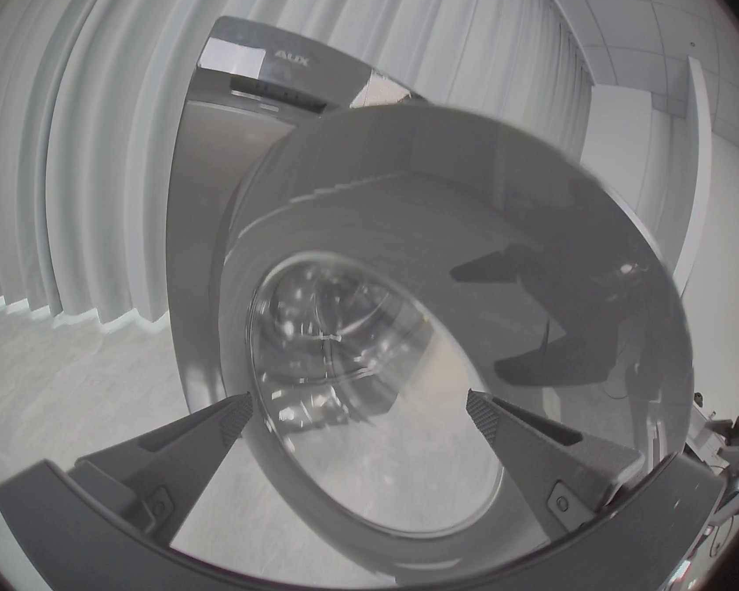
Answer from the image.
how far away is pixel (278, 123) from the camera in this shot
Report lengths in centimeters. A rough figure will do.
I'd estimate 22 centimeters.
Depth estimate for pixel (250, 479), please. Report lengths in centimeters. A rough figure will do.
43 centimeters or so.
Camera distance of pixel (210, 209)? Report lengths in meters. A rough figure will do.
The depth is 0.24 meters.
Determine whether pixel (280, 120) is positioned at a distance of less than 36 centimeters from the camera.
Yep.
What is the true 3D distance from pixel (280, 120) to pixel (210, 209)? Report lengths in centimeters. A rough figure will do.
approx 14 centimeters
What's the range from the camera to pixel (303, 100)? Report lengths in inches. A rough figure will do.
Somewhere near 8 inches.
